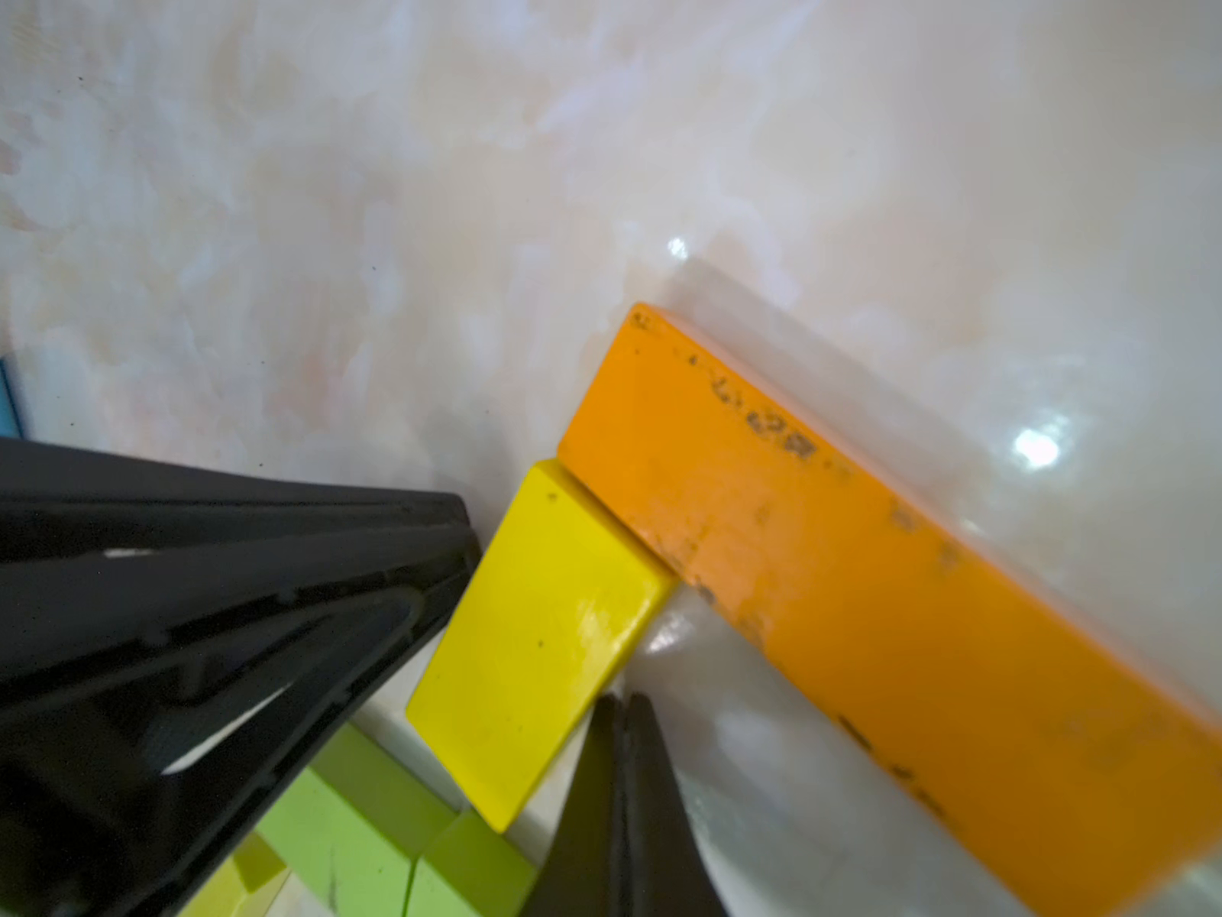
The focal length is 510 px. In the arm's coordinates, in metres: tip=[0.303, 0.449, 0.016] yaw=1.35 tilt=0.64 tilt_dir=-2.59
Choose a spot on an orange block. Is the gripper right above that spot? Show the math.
Orange block: pixel (1087, 785)
Going straight down, the gripper lands at: (643, 728)
Error right in the picture: about 0.061 m
Error up in the picture: about 0.017 m (as if seen from straight overhead; perspective puts the point's pixel below the landing spot)
Picture right, in the arm's axes = (cos(yaw), sin(yaw)) = (cos(1.35), sin(1.35)) = (0.219, 0.976)
Picture up, in the arm's axes = (-sin(yaw), cos(yaw)) = (-0.976, 0.219)
Move = error right * picture right + error up * picture up = 0.061 * (0.219, 0.976) + 0.017 * (-0.976, 0.219) = (-0.003, 0.063) m
Goal = tip + move = (0.303, 0.449) + (-0.003, 0.063) = (0.300, 0.512) m
Distance to move = sqrt((-0.003)^2 + 0.063^2) = 0.063 m
Lined up (within 0.02 m)? 0.063 >= 0.02, so no
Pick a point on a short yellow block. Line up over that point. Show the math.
Short yellow block: pixel (568, 590)
Going straight down, the gripper lands at: (643, 728)
Error right in the picture: about -0.005 m
Error up in the picture: about 0.030 m
Picture right, in the arm's axes = (cos(yaw), sin(yaw)) = (cos(1.35), sin(1.35)) = (0.219, 0.976)
Picture up, in the arm's axes = (-sin(yaw), cos(yaw)) = (-0.976, 0.219)
Move = error right * picture right + error up * picture up = -0.005 * (0.219, 0.976) + 0.030 * (-0.976, 0.219) = (-0.030, 0.002) m
Goal = tip + move = (0.303, 0.449) + (-0.030, 0.002) = (0.273, 0.451) m
Distance to move = sqrt((-0.030)^2 + 0.002^2) = 0.030 m
Lined up before the move (within 0.02 m)? 0.030 >= 0.02, so no
